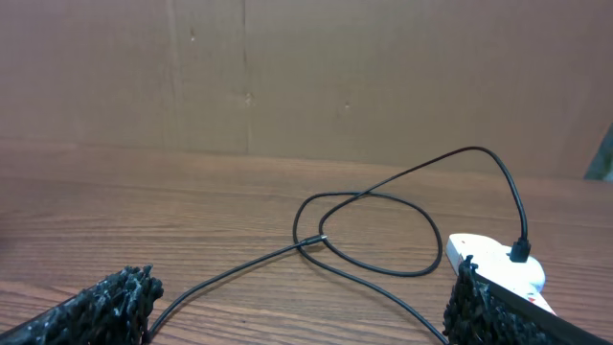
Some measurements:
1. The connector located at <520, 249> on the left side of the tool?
Nope.
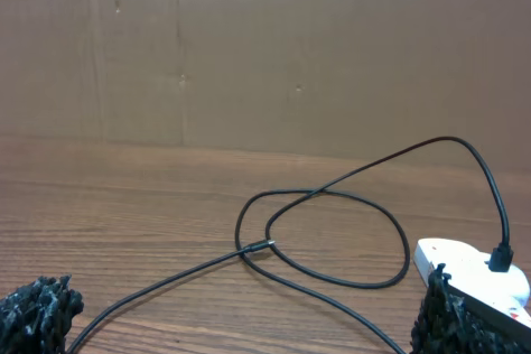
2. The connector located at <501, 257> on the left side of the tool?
Nope.
